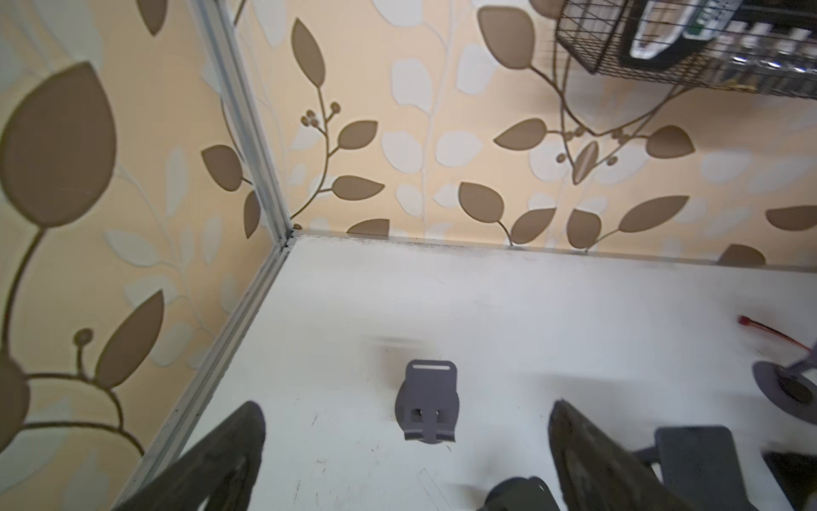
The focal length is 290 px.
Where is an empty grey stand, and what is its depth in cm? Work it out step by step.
Pixel: (427, 407)
Edges: (426, 442), (428, 360)
Size in pixels = sqrt((428 - 426)^2 + (442 - 360)^2) = 82 px
Actual size: about 9.0 cm
Distance = focal length * actual size / size in pixels = 290 * 9.0 / 82 = 31.8 cm
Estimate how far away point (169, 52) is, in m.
0.36
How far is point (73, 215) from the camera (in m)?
0.28
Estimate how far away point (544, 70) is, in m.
0.43
